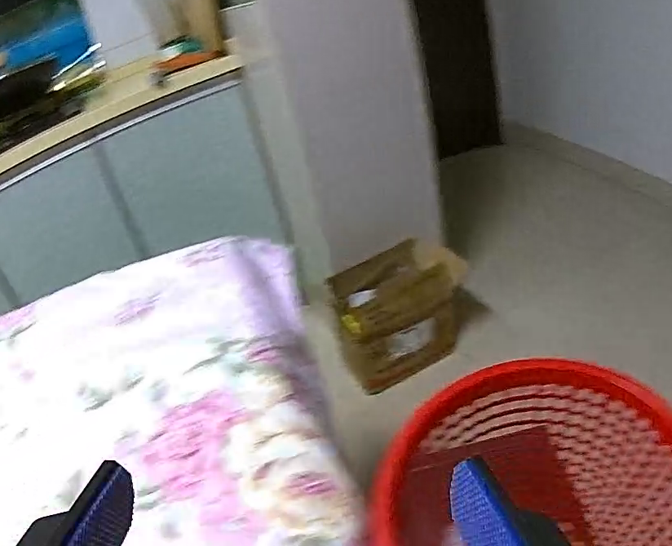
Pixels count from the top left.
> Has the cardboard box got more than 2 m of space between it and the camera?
no
